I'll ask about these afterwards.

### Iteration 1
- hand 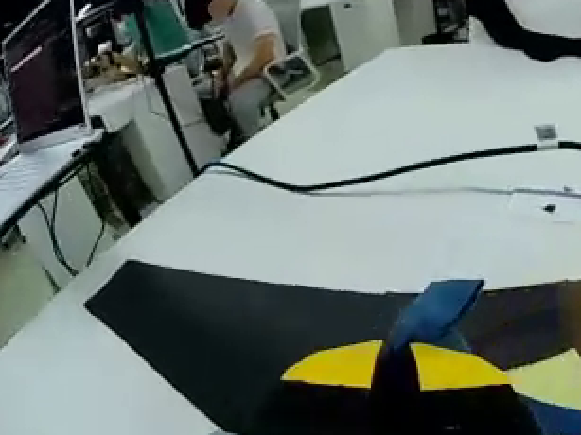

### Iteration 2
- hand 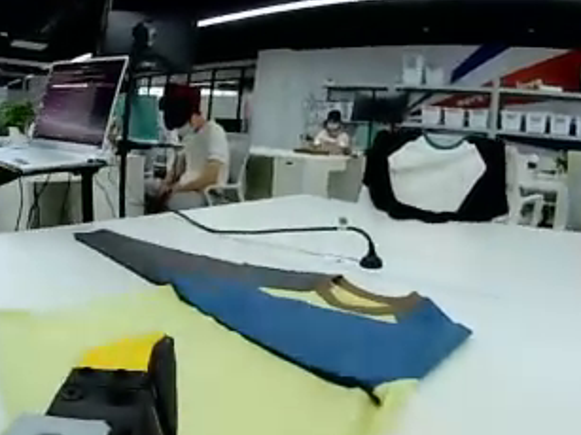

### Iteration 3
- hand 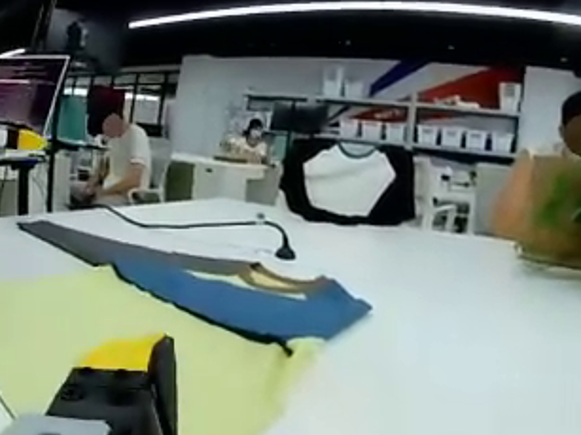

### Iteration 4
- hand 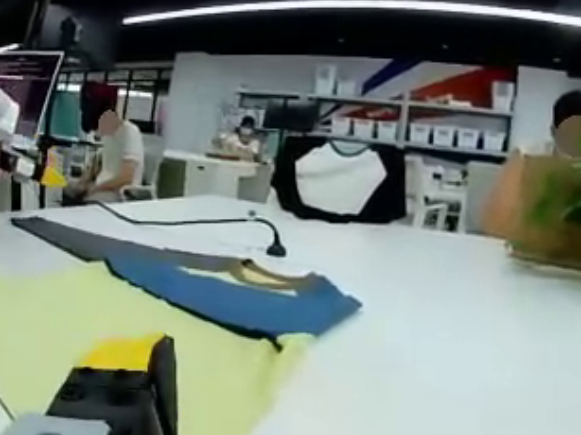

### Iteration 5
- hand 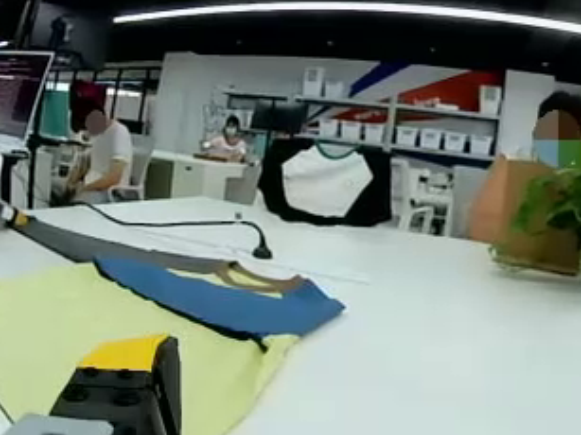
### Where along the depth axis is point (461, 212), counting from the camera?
163.8 cm.

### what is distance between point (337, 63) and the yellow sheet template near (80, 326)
569.7 cm.

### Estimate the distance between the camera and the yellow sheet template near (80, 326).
36.3 cm.

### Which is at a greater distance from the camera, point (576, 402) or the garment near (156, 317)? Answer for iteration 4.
The garment near (156, 317).

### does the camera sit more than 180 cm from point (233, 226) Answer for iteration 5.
No.

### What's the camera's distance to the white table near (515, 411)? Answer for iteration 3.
25.8 cm.

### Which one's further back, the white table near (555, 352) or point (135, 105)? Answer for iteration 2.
Point (135, 105).

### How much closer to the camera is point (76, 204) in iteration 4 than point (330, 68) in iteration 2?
335.9 cm.

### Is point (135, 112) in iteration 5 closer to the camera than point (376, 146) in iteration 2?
No.

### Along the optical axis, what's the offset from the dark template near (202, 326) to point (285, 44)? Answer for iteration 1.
181.3 cm.

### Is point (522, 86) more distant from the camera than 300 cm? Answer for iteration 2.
Yes.

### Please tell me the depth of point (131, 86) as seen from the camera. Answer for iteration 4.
654.9 cm.

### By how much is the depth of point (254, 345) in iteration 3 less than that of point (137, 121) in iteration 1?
146.8 cm.

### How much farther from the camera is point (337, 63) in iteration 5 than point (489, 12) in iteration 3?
240.2 cm.

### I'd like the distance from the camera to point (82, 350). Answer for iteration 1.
35.5 cm.

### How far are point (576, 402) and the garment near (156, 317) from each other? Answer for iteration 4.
41.3 cm.

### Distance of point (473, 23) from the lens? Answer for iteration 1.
77.0 cm.

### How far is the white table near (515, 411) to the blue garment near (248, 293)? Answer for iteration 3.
34.1 cm.

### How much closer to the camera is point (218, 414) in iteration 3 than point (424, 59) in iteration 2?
474.0 cm.

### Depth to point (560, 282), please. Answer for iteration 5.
66.5 cm.

